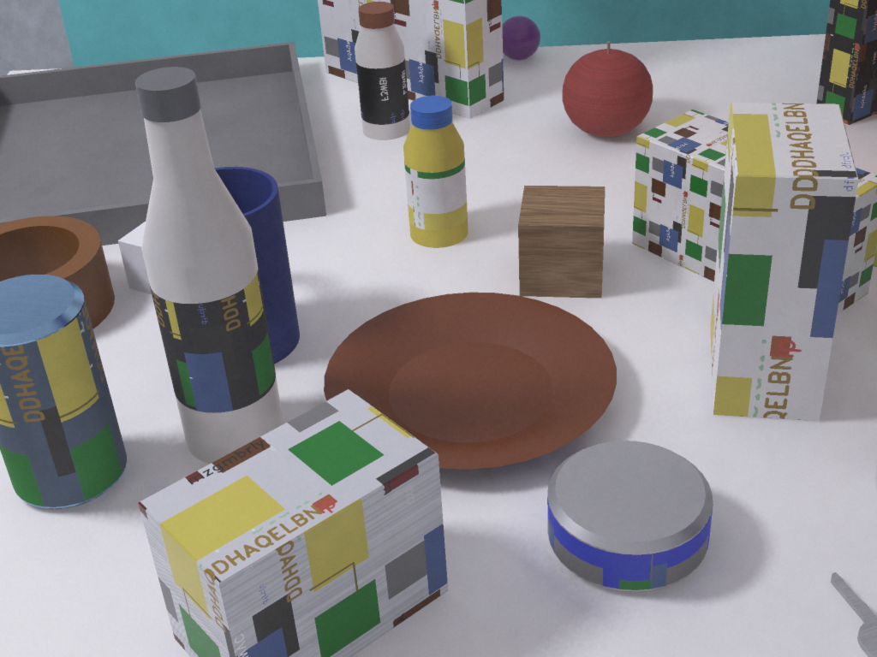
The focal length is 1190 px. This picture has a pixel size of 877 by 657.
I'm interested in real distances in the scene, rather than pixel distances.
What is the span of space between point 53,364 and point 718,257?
0.40 m

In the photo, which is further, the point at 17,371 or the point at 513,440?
the point at 513,440

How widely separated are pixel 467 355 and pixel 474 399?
1.83 inches

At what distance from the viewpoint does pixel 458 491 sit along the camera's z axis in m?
0.68

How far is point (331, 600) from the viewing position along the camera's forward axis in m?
0.55

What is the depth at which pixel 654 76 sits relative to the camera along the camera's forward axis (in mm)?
1137

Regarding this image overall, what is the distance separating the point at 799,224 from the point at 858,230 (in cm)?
15.2

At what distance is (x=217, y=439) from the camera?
694mm

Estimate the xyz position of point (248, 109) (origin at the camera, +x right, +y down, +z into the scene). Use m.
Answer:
(-0.178, -0.206, 1.120)

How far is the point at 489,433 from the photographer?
0.71 meters

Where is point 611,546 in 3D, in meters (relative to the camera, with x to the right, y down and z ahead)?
(0.086, 0.108, 0.589)

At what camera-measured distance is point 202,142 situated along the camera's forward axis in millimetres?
613

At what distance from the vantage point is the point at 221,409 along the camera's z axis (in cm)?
68.1

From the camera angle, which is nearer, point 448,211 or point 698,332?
point 698,332

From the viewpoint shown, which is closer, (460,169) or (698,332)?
(698,332)

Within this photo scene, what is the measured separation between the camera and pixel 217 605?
0.51 meters

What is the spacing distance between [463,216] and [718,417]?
10.65 inches
